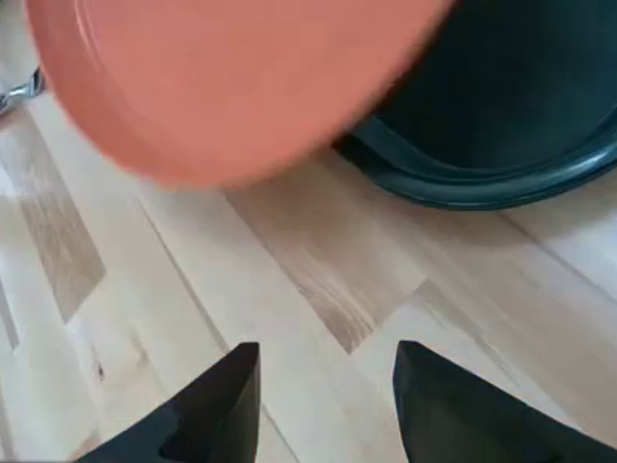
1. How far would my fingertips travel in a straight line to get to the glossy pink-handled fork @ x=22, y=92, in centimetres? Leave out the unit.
43.3
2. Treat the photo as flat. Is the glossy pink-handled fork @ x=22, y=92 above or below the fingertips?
above
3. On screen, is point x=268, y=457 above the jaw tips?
no
